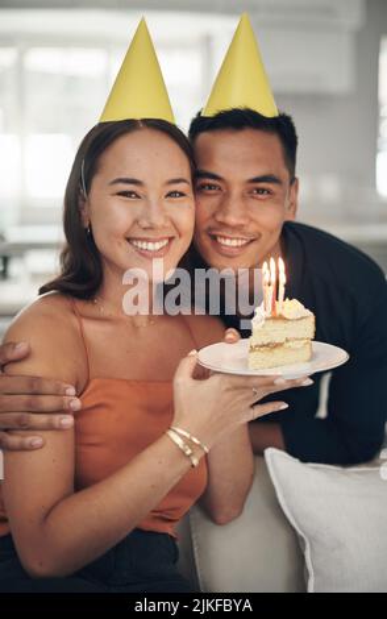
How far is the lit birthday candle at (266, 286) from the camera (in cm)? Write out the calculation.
Endpoints: (265, 261), (266, 312)
True span ≈ 8.1 cm
Span in the image = √((266 − 265)² + (312 − 261)²) = 51 px
Focal length ≈ 790 px
Distance from the camera = focal length × true span ÷ span in the image = 790 × 8.1 ÷ 51 = 125.5 cm
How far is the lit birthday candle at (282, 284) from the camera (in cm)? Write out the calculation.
Endpoints: (280, 257), (280, 312)
True span ≈ 8.5 cm
Span in the image = 312 − 257 = 55 px
Distance from the camera = focal length × true span ÷ span in the image = 790 × 8.5 ÷ 55 = 122.1 cm
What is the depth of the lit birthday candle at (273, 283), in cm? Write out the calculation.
Endpoints: (272, 258), (274, 314)
True span ≈ 8.9 cm
Span in the image = √((274 − 272)² + (314 − 258)²) = 56 px
Distance from the camera = focal length × true span ÷ span in the image = 790 × 8.9 ÷ 56 = 125.6 cm
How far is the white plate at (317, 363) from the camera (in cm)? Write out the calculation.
Endpoints: (198, 355), (348, 359)
True span ≈ 21.6 cm
Span in the image = √((348 − 198)² + (359 − 355)²) = 150 px
Distance from the camera = focal length × true span ÷ span in the image = 790 × 21.6 ÷ 150 = 113.8 cm
